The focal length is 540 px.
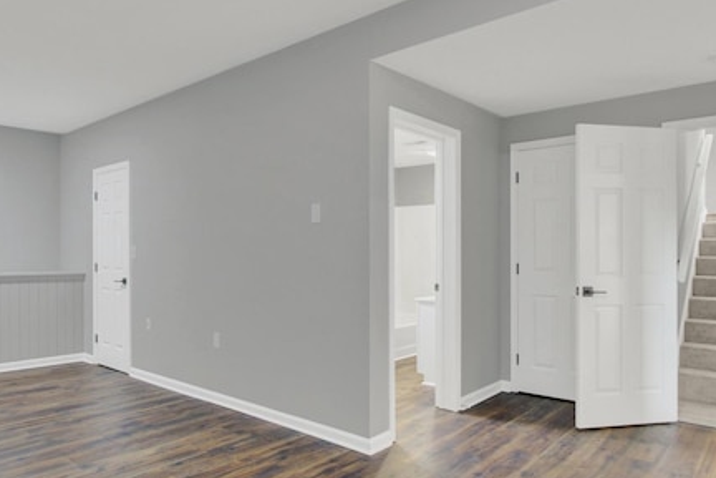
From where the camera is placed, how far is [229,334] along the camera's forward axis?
421cm

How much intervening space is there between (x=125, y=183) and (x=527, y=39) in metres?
4.19

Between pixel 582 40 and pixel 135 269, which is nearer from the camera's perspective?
pixel 582 40

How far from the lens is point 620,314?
3.81 meters

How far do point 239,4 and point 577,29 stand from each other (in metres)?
1.87

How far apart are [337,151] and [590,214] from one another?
1.86 m

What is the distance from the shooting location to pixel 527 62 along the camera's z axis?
3363 mm

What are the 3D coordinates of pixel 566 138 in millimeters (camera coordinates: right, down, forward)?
(1678, -804, 4364)

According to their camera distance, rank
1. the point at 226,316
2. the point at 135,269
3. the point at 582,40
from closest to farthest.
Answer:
the point at 582,40, the point at 226,316, the point at 135,269

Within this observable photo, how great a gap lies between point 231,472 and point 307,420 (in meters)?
0.73

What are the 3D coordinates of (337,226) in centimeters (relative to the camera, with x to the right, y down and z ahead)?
(-13, -8, 347)

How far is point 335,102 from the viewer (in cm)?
349

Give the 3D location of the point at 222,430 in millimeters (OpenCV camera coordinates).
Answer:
(-931, 1323, 3677)

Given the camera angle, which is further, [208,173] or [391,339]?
[208,173]

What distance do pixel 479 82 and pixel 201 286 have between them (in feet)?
8.89

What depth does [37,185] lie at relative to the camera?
644 centimetres

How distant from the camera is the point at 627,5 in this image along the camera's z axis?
260 cm

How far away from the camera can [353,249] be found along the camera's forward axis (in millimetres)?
3373

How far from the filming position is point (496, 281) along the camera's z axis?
4639 millimetres

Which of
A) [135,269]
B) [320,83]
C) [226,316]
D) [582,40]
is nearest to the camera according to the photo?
[582,40]

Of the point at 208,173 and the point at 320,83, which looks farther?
the point at 208,173

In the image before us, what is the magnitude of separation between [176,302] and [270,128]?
6.13 feet

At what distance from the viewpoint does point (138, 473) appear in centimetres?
297
